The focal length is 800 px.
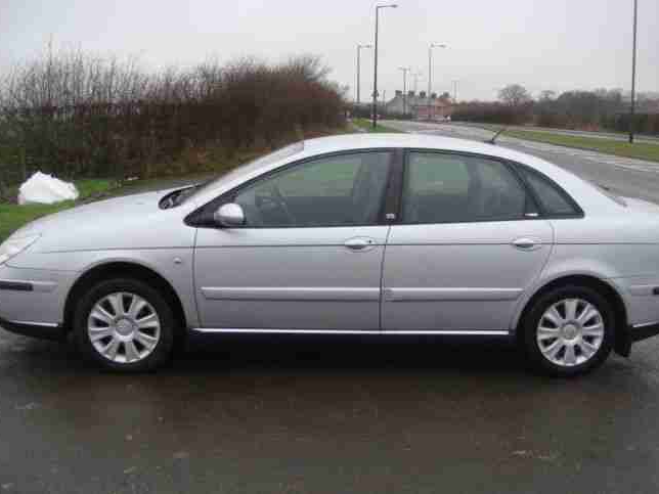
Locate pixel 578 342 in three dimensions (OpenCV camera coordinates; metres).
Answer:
(1.63, 0.62, 5.26)

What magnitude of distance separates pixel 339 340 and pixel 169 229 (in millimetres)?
1295

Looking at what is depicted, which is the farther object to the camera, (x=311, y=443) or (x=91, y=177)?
(x=91, y=177)

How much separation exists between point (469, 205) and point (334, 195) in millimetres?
887

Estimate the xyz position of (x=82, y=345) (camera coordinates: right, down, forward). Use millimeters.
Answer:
(-1597, 635, 5196)

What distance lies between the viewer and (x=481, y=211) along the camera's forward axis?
523 cm

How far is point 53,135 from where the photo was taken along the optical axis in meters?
18.4

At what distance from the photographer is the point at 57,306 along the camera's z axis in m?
5.13

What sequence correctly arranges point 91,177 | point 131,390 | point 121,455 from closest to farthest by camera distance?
point 121,455 → point 131,390 → point 91,177

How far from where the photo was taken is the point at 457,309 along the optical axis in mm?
5146

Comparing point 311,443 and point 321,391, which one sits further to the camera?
point 321,391

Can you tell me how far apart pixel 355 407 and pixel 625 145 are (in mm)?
37553

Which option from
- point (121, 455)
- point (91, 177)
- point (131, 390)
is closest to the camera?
point (121, 455)

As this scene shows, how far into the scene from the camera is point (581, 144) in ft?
129

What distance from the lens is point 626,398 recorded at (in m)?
5.01

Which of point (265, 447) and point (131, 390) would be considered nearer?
point (265, 447)

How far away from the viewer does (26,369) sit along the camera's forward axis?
535 cm

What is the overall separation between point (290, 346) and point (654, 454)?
91.7 inches

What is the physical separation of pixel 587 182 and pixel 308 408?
2.50m

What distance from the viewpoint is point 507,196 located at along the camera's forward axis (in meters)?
5.27

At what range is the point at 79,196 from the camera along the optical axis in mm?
14973

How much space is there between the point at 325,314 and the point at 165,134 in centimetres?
1660

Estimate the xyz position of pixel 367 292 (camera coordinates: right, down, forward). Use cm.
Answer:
(24, 28, 508)
